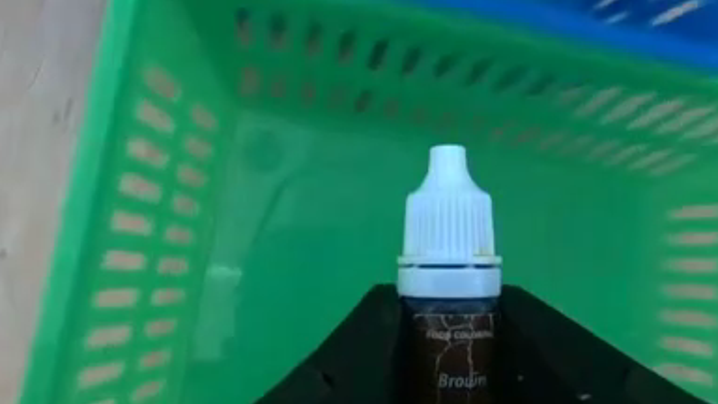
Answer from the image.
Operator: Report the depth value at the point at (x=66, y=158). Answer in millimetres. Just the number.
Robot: 162
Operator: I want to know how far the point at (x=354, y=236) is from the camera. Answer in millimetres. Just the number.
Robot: 168
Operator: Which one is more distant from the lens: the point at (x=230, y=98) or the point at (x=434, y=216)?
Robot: point at (x=230, y=98)
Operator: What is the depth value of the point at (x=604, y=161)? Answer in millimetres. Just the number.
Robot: 170
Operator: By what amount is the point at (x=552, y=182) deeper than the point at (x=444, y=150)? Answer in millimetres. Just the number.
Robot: 69
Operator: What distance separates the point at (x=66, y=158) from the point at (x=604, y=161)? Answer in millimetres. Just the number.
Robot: 147
